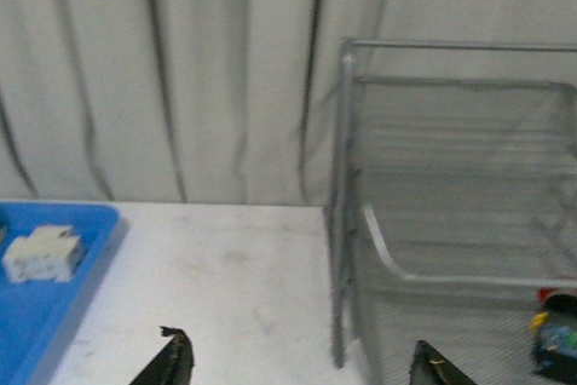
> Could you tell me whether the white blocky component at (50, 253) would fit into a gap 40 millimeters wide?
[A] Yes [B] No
B
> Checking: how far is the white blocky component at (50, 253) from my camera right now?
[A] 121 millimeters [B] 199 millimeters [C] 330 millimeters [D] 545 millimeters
D
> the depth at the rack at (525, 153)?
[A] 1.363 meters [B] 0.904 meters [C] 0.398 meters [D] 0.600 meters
D
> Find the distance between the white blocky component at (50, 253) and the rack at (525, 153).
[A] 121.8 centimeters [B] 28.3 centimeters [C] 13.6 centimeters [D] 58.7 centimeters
D
